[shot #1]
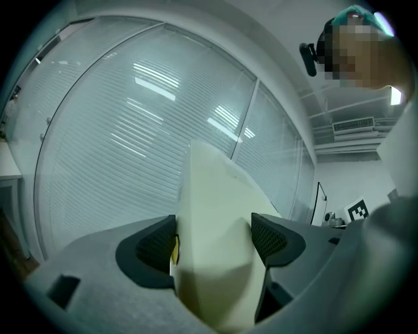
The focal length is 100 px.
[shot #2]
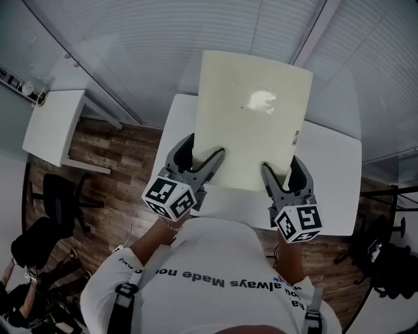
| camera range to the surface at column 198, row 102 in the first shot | 50 cm |
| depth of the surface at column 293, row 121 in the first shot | 102 cm |
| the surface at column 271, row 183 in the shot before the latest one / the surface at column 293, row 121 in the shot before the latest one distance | 99 cm |
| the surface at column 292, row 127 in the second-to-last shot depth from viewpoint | 103 cm |
